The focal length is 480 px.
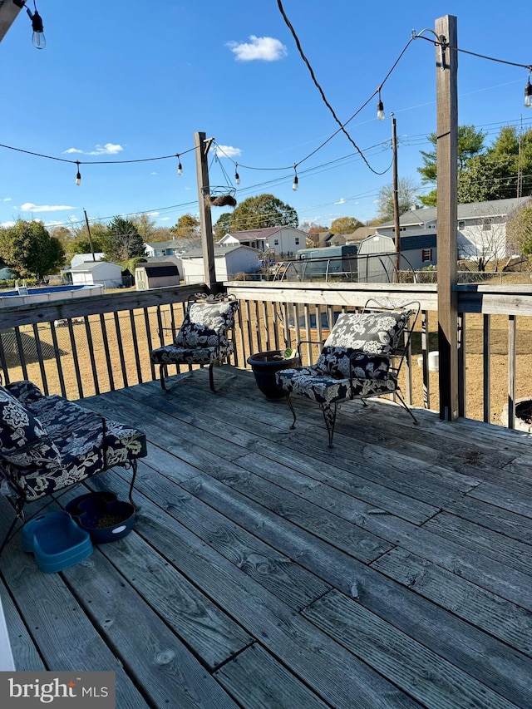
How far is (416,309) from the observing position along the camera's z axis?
11.0ft

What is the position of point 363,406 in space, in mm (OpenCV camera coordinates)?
(707, 379, 3455)

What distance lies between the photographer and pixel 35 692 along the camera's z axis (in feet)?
3.80

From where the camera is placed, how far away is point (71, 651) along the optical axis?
1.43 metres

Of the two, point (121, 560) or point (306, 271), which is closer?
point (121, 560)

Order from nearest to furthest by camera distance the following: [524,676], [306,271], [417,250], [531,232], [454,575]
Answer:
[524,676], [454,575], [531,232], [306,271], [417,250]

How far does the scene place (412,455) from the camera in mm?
2615

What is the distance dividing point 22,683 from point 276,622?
71 cm

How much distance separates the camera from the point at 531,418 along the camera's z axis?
4730 millimetres

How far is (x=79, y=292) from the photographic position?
71.6 feet

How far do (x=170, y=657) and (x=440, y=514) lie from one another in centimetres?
123

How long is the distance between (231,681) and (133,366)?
1236cm

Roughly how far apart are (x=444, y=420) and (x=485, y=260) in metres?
21.9

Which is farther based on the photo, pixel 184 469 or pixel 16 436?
pixel 184 469

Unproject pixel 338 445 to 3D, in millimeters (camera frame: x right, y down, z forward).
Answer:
(431, 537, 2830)

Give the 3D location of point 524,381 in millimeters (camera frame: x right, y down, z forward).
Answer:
(4960, 525, 9141)

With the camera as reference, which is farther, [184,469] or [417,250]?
[417,250]

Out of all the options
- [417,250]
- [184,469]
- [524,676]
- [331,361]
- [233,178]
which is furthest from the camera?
[417,250]

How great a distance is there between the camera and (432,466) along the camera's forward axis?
247 cm

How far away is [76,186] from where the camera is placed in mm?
5695

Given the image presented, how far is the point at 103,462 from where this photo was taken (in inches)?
83.1

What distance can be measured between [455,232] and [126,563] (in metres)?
2.49

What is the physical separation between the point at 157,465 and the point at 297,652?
61.1 inches
